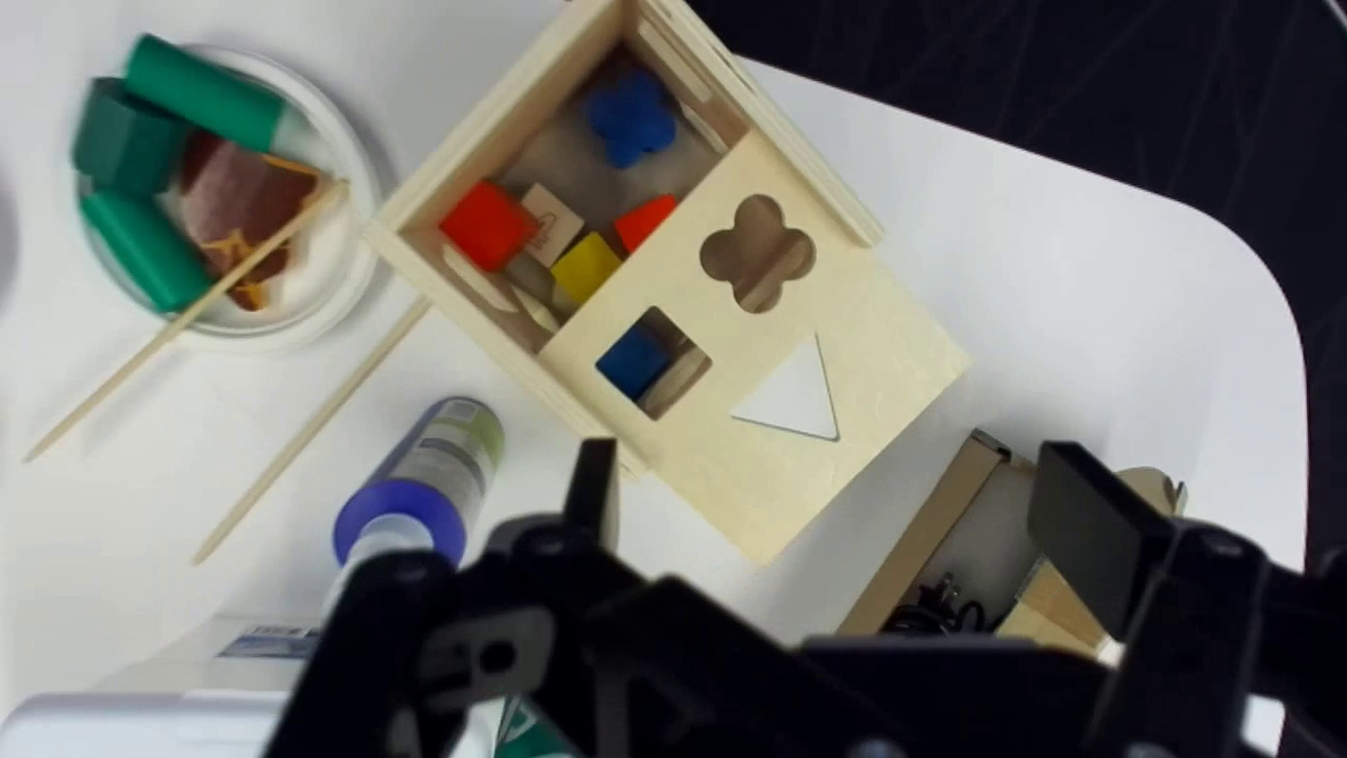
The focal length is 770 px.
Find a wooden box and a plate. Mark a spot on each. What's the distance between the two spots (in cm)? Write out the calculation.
Wooden box: at (760, 475), depth ≈ 32.8 cm
Plate: at (316, 293), depth ≈ 39.7 cm
Gap across the image ≈ 23.7 cm
Depth gap = 39.7 - 32.8 = 6.9 cm
Distance = √(gap across the image² + depth gap²) = √(23.7² + 6.9²) = 24.7 cm
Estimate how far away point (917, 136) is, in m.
0.430
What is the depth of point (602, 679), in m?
0.096
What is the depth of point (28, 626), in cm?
43.1
